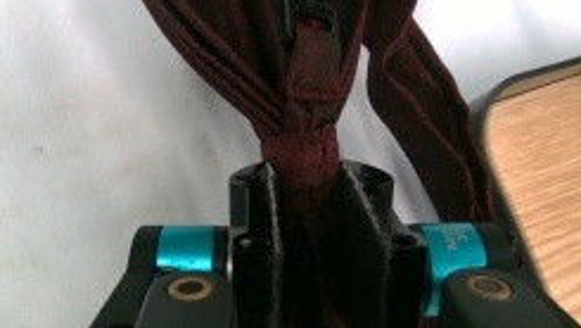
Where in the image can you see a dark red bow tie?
(273, 10)

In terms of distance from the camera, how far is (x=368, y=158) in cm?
14.4

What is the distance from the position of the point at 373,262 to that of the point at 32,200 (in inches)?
3.44

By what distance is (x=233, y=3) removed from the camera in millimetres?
100

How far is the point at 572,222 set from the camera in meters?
0.154

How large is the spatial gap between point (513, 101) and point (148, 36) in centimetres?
10.7

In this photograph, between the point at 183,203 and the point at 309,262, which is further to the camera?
the point at 183,203

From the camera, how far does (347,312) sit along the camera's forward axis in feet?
0.308

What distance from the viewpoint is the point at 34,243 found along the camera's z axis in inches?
4.76

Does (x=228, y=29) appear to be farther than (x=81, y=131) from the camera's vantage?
No

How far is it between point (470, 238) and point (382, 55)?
0.189ft

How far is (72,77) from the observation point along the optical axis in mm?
132

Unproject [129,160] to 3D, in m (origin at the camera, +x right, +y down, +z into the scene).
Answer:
(-0.042, -0.001, 0.132)

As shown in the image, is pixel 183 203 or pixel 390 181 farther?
pixel 183 203

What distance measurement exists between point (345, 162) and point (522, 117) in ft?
0.256

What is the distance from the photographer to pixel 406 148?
0.141m

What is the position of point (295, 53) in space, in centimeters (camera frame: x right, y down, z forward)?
(0.1, -2.0, 9.7)

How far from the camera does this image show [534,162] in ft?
0.508
